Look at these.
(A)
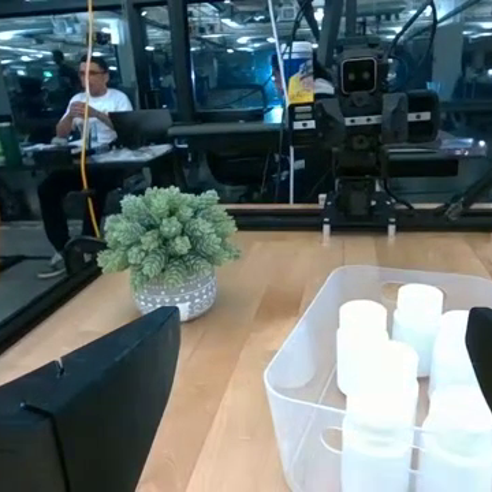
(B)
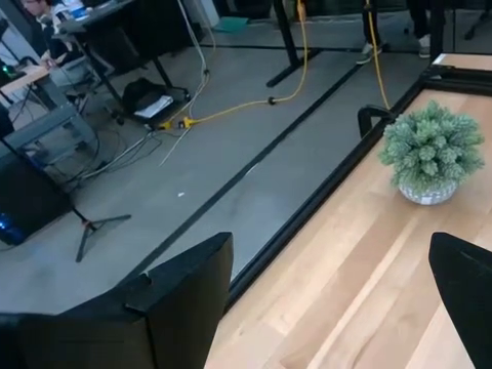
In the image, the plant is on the right.
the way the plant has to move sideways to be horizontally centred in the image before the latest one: right.
